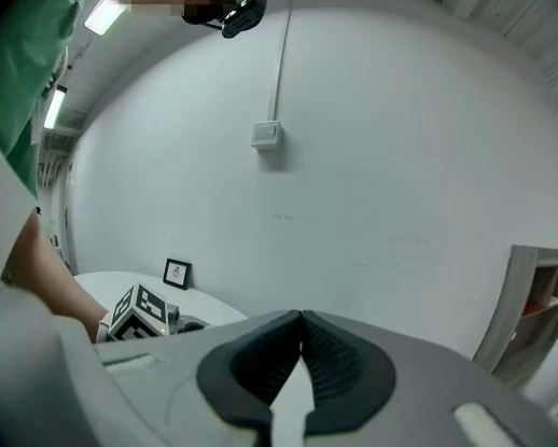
What's the camera depth reading for the point at [430, 173] (centimetres)? 38.2
Distance from camera to the point at [274, 215]: does it exceed 99cm? No
How much distance separates the camera from the point at [387, 302] (centimetres)? 43.4
